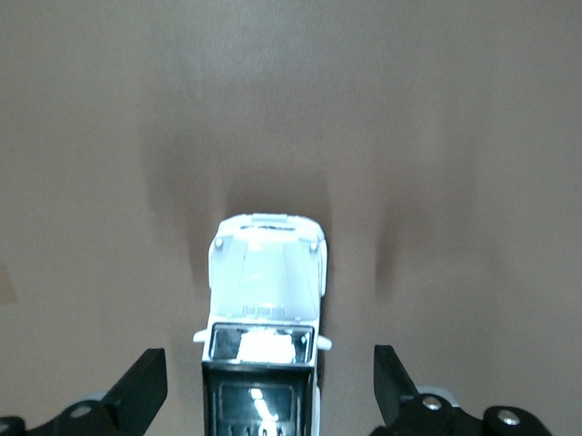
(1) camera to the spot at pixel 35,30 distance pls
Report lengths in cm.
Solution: 15.5
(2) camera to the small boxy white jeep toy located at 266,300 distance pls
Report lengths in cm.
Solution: 14.4
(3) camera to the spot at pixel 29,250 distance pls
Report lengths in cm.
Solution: 17.6
